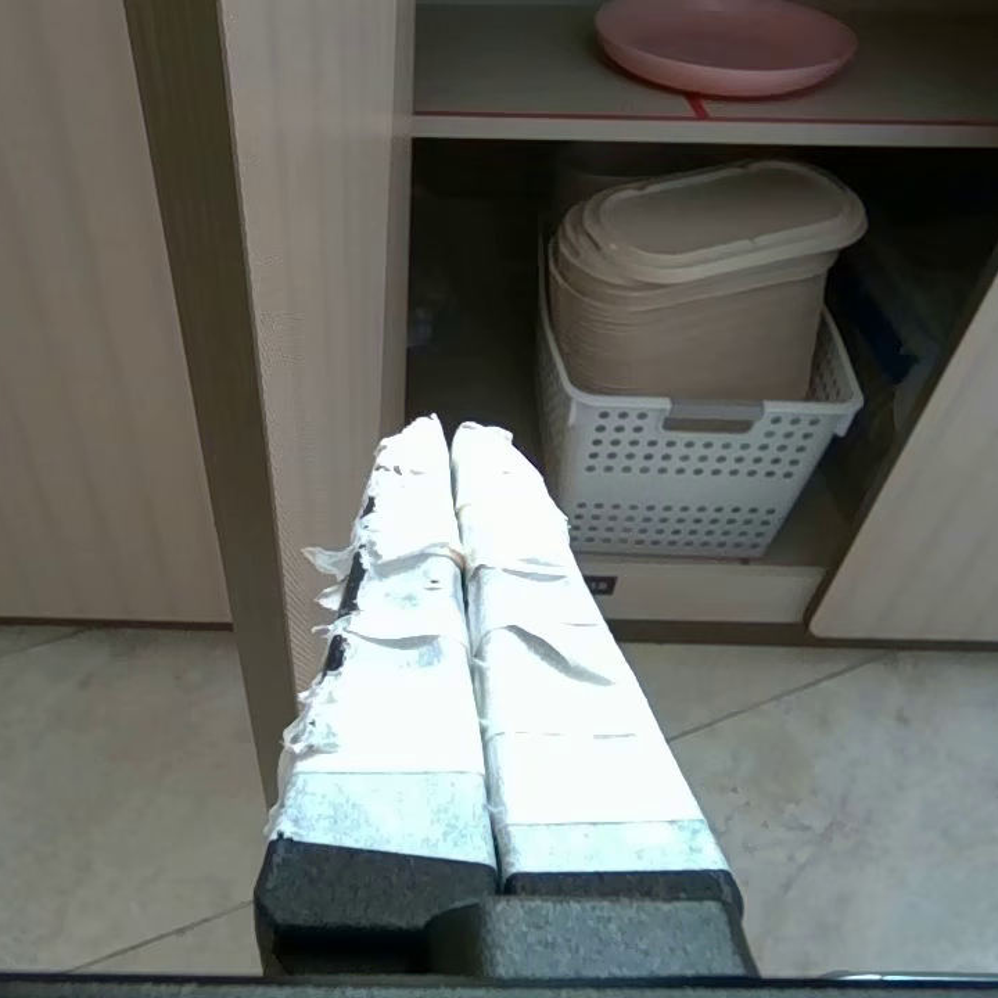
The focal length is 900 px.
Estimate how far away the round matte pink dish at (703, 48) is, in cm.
68.6
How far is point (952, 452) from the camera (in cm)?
70.2
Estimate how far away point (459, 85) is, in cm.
68.3
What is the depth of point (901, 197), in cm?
93.6
